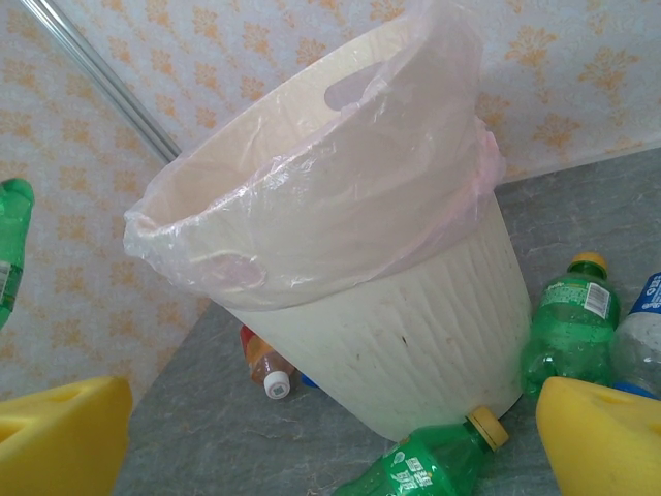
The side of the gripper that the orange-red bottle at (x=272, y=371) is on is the left.
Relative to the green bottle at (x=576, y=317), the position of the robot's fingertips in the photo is lower.
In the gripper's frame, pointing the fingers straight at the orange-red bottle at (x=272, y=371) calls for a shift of 78 millimeters to the left and 288 millimeters down.
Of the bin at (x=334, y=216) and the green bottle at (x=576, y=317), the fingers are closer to the bin.
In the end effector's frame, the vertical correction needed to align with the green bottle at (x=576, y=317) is 121 millimeters down.
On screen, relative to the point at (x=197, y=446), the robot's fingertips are higher.
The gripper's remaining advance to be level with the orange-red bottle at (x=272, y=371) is 312 millimeters.
